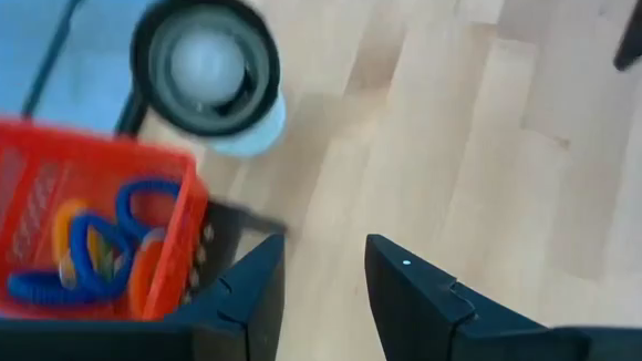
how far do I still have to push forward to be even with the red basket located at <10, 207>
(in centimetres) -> About 13.6 cm
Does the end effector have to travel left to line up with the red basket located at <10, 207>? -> Yes
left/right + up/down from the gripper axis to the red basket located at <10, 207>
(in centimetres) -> Left: 21.1 cm / down: 4.4 cm
